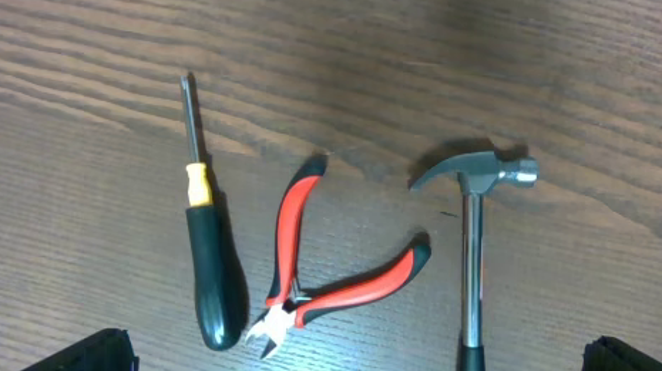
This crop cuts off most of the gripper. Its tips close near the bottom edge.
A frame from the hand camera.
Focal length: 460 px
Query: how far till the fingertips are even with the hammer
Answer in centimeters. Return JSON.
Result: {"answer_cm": 15.5}
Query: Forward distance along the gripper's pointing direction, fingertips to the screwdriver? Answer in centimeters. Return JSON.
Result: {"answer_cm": 11.9}
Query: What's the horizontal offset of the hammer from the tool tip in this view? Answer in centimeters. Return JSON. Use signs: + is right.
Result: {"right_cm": 6.3}
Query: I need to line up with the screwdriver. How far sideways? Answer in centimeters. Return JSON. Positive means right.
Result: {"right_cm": -7.2}
